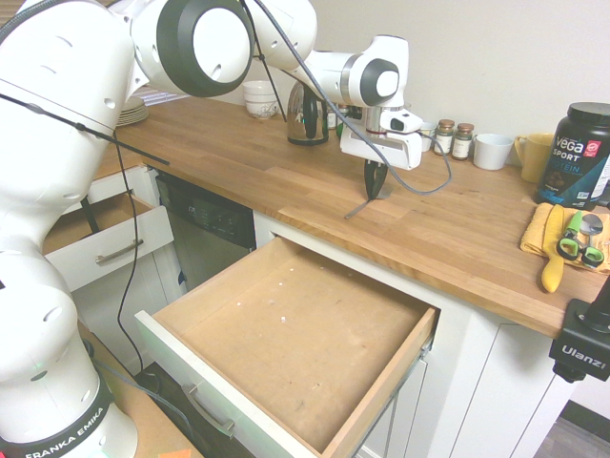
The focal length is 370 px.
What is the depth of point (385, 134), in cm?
79.4
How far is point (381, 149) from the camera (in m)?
0.81
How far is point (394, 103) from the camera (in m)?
0.76
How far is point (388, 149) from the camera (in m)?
0.80
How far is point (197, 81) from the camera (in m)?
0.37
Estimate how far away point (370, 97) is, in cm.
68.0
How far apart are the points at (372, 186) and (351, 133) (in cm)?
13.4
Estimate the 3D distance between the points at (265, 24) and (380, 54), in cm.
29.9
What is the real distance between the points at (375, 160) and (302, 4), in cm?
42.2
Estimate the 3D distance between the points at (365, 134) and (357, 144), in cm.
3.2
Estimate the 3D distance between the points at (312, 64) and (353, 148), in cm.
22.8
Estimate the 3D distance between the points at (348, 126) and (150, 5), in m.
0.55
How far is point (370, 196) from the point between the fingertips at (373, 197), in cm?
1.3
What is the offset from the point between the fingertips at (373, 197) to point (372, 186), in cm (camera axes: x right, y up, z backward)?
-0.5, 2.6, 1.7
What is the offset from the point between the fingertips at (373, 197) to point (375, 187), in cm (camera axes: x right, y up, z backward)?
-0.1, 2.2, 2.8
